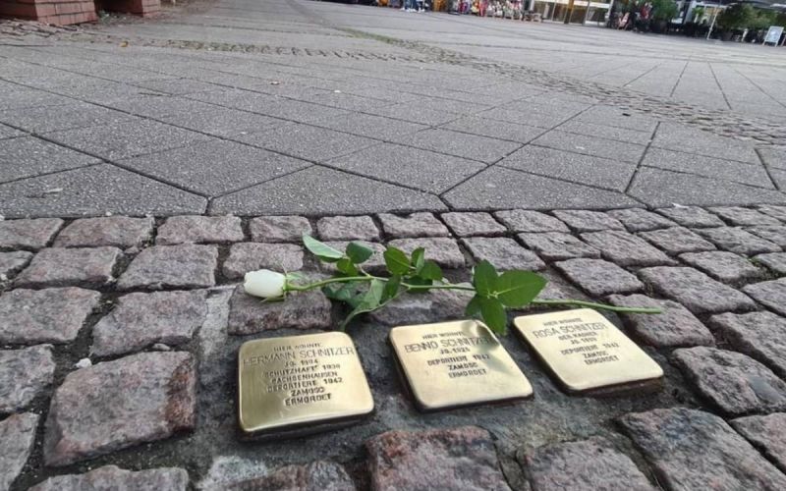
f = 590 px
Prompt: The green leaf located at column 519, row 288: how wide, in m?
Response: approximately 0.042m

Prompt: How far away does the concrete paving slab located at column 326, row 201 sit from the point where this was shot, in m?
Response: approximately 0.766m

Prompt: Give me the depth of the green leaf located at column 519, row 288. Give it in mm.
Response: approximately 495mm

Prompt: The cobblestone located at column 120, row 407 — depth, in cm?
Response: approximately 40.9cm

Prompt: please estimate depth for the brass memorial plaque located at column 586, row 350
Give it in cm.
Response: approximately 49.5cm

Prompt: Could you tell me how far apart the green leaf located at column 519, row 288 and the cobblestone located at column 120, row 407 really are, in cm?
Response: approximately 31.8cm

